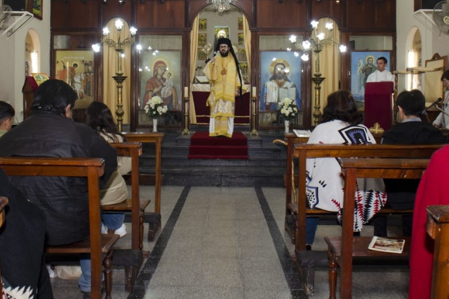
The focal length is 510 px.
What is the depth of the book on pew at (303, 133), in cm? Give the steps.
Edges: (293, 132), (311, 133)
Actual size ≈ 23.1 cm
Apparent size = sqrt((311 - 293)^2 + (133 - 132)^2) = 18 px
Distance = focal length * actual size / apparent size = 510 * 23.1 / 18 = 654.5 cm
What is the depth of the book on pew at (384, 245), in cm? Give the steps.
Edges: (369, 243), (404, 247)
Actual size ≈ 22.7 cm
Apparent size = sqrt((404 - 369)^2 + (247 - 243)^2) = 35 px
Distance = focal length * actual size / apparent size = 510 * 22.7 / 35 = 330.8 cm
